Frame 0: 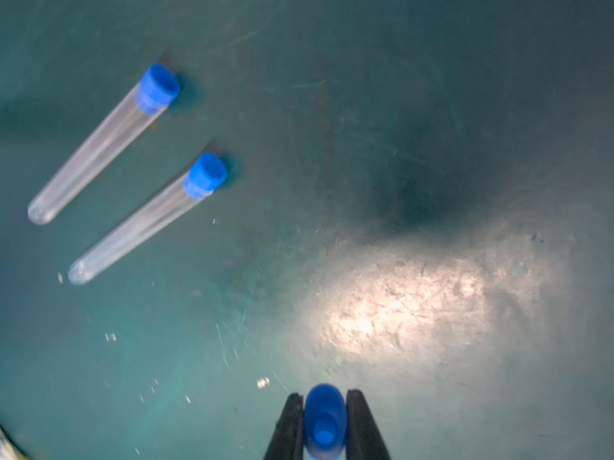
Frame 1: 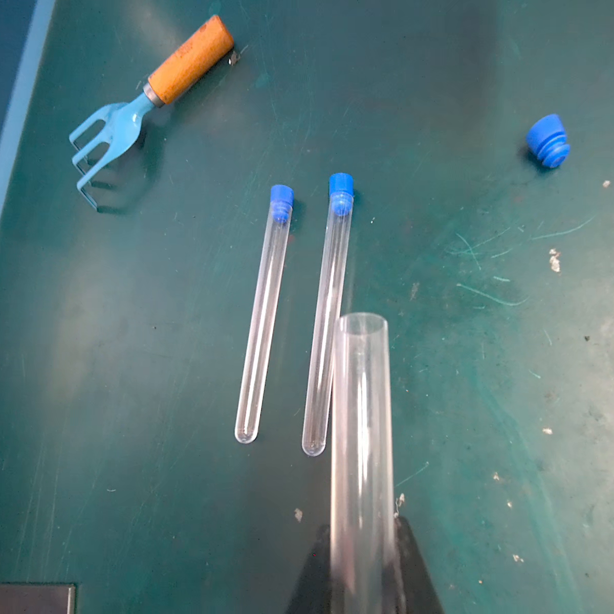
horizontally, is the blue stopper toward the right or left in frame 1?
right
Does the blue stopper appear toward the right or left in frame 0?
left
